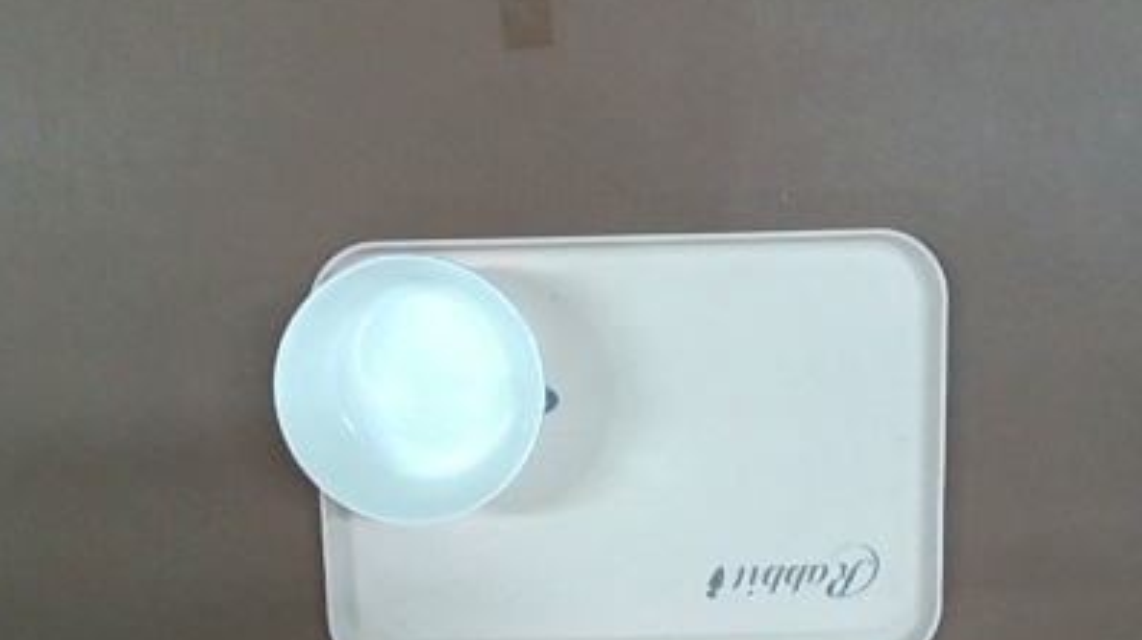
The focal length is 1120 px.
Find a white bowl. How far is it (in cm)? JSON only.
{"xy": [410, 387], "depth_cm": 53.2}
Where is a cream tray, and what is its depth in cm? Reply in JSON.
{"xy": [780, 428], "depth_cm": 55.1}
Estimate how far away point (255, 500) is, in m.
0.56
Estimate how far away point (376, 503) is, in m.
0.51
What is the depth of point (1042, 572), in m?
0.56
